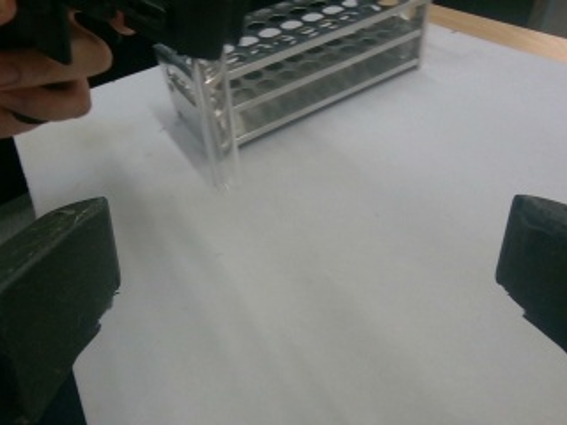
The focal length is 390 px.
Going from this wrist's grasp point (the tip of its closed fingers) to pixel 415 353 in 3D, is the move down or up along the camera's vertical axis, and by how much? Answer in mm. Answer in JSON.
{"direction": "down", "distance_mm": 67}

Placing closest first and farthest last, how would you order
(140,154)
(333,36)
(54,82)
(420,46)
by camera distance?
(54,82) < (333,36) < (140,154) < (420,46)

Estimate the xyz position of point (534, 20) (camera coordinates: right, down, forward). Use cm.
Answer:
(88.5, -67.9, 135.7)

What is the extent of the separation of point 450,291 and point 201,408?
0.151 metres

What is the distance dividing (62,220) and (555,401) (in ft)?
0.709

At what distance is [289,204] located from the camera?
28.9 centimetres

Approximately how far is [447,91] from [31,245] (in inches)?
15.35

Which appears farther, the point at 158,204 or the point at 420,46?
the point at 420,46

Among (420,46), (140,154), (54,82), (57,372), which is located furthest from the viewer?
(420,46)

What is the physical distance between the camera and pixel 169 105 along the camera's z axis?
415 mm

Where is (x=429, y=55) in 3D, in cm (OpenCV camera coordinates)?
(16.3, -17.5, 42.8)

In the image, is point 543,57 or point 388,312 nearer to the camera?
point 388,312

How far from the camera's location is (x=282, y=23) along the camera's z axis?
1.153 ft

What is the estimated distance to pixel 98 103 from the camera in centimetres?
43.6

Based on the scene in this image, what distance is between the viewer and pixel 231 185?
0.312 m

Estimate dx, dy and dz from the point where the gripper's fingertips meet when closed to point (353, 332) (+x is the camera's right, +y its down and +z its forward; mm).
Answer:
(31, 60, 100)

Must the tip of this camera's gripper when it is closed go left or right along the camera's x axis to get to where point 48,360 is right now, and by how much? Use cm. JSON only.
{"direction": "left", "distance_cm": 4.6}

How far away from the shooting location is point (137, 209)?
0.304 m

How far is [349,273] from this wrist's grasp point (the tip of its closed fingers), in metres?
0.136

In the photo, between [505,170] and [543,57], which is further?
[543,57]

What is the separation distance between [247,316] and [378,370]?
0.079 m

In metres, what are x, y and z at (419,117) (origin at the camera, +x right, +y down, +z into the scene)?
(0.122, -0.086, 0.348)

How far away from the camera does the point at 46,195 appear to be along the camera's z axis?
1.086 feet

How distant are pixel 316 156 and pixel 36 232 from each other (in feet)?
0.892

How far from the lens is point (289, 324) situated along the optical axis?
220 mm

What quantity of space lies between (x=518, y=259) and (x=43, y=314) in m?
0.090

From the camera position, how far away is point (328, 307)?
0.740ft
